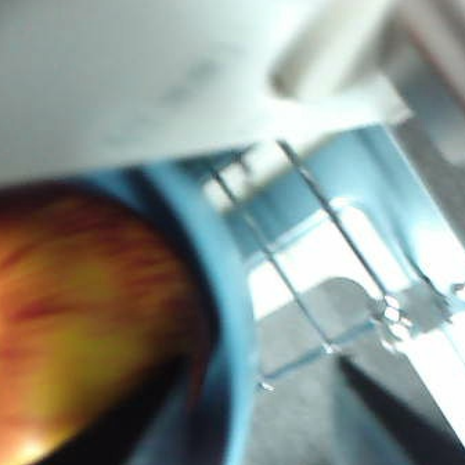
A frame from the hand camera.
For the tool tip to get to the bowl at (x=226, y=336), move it 0.8 centimetres to the left, 1.1 centimetres up and 0.4 centimetres back.
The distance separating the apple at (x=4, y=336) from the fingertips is 5.2 centimetres.
